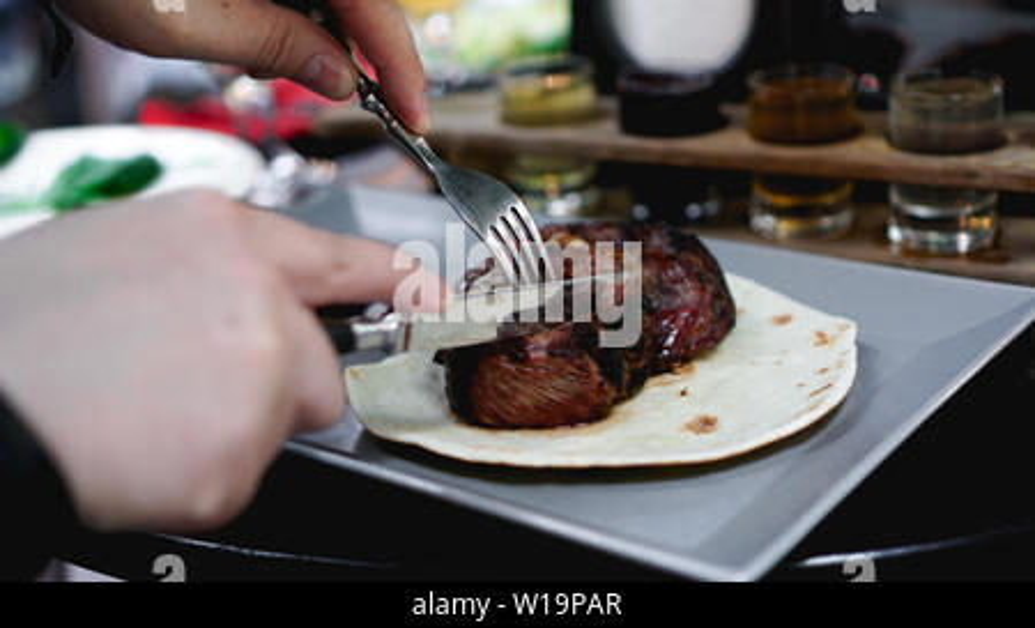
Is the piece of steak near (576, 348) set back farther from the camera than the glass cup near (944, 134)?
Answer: no
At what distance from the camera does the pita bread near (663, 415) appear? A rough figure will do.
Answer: about 712 mm
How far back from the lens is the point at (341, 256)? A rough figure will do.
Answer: about 609 mm
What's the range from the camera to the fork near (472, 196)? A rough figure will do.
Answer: about 754 mm
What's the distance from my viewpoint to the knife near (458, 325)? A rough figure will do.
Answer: about 673 mm
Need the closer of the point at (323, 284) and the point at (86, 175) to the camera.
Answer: the point at (323, 284)
